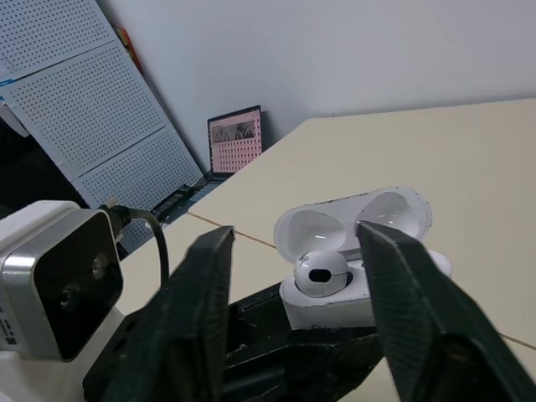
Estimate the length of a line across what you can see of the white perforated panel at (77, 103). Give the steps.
True span ≈ 43.9 cm
Edges: (30, 133), (135, 68)
Span in the image = √((135 - 30)² + (133 - 68)²) = 123 px
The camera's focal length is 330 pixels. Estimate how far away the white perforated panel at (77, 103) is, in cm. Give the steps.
Depth = focal length × true span / span in the image = 330 × 43.9 / 123 = 117.8 cm
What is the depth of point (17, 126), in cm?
114.1
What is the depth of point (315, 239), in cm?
10.9
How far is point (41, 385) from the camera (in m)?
0.105
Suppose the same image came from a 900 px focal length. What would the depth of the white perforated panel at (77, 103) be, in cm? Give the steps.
Depth = focal length × true span / span in the image = 900 × 43.9 / 123 = 321.2 cm
